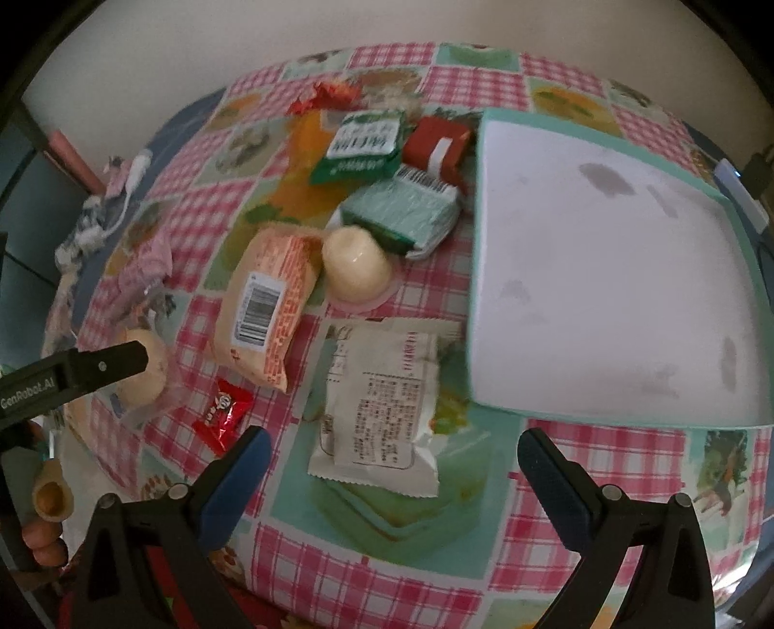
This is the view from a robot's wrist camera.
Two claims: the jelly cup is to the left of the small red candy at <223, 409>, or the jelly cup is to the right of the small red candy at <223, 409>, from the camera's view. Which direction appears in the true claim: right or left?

right

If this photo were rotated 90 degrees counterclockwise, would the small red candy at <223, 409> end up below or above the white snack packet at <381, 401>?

below

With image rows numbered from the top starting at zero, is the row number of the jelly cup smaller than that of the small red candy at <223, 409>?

yes

